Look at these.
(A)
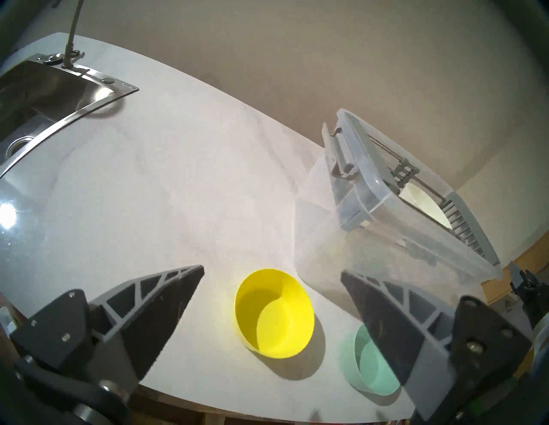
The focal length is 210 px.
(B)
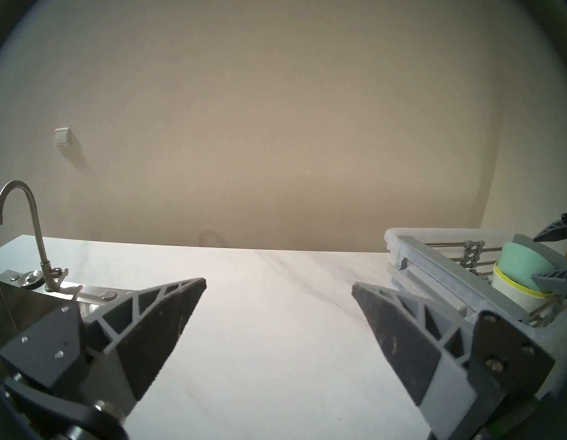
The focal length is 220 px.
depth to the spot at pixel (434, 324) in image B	3 inches
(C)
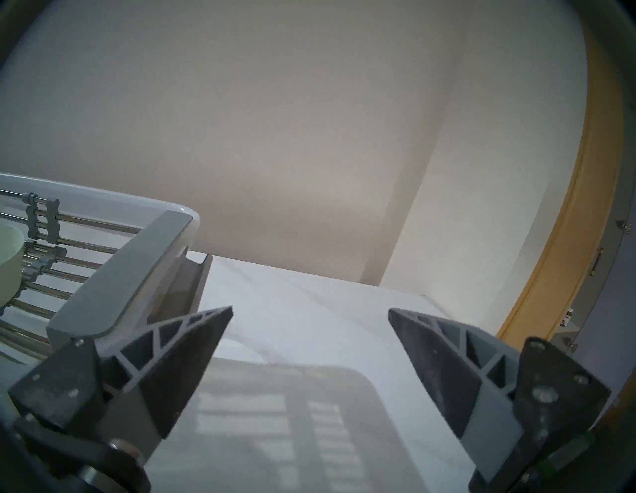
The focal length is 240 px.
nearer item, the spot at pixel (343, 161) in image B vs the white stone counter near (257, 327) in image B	the white stone counter near (257, 327) in image B
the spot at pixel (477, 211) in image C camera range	29 inches
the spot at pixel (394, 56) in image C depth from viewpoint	33 inches
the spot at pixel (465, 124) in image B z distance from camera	39 inches
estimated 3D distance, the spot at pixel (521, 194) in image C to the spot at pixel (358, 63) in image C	28 inches
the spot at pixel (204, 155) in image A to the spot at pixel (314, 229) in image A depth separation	5 inches
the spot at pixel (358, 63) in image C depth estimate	32 inches
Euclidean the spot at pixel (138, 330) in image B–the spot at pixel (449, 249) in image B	19 inches
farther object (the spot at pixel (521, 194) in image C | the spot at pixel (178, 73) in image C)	the spot at pixel (178, 73) in image C
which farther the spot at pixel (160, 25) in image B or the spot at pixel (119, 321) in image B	the spot at pixel (160, 25) in image B
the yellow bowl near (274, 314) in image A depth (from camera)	12 inches
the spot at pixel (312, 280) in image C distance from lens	30 inches
